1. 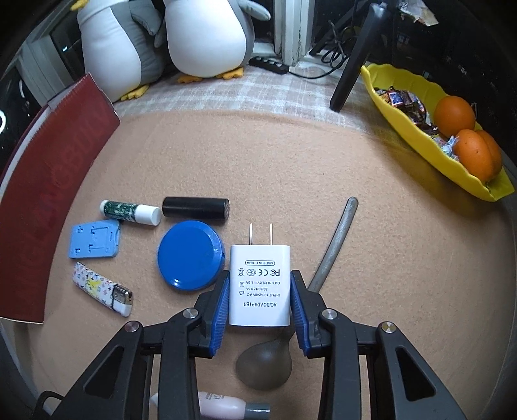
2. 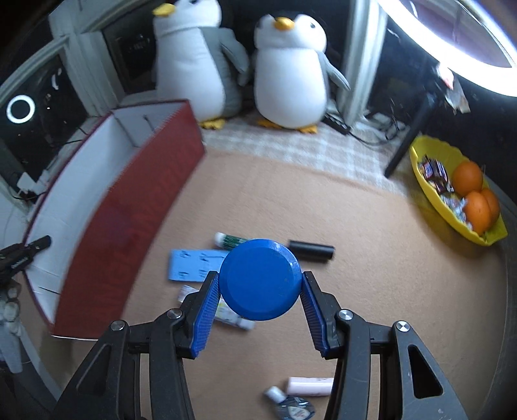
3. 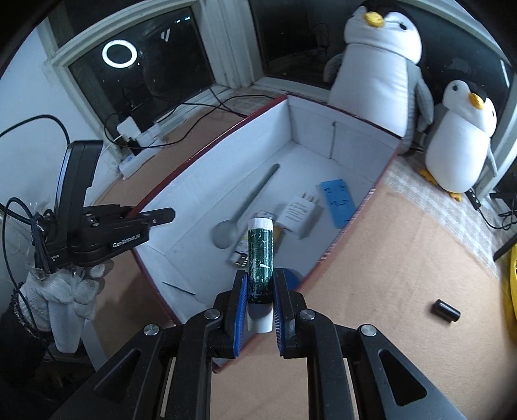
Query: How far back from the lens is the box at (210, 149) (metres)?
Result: 0.230
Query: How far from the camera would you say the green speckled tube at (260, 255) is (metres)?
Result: 0.117
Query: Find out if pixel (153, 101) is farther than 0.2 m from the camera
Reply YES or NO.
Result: YES
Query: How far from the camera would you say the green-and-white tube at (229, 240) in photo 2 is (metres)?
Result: 0.213
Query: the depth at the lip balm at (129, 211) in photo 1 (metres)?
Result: 0.141
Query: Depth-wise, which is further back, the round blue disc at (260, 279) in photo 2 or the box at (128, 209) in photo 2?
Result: box
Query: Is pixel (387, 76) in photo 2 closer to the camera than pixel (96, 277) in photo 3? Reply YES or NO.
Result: NO
